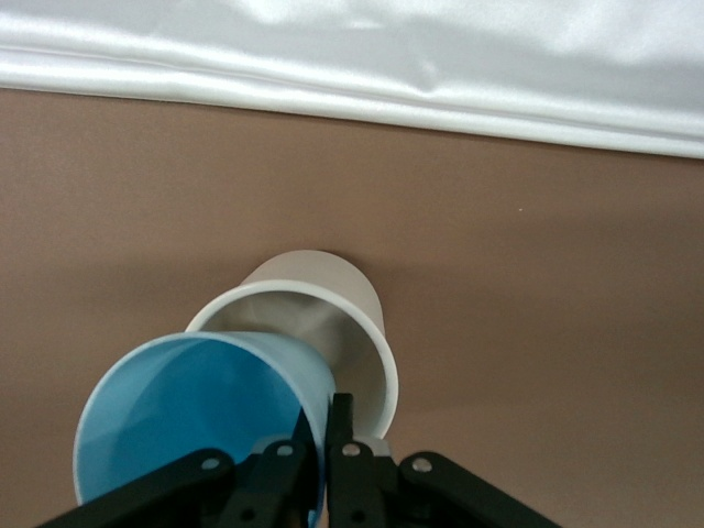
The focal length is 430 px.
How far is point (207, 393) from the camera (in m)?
0.188
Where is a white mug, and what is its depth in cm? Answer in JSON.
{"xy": [330, 329], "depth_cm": 24.2}
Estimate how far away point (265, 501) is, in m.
0.089
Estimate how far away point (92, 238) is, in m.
0.250
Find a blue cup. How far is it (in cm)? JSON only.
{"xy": [198, 424], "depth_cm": 18.2}
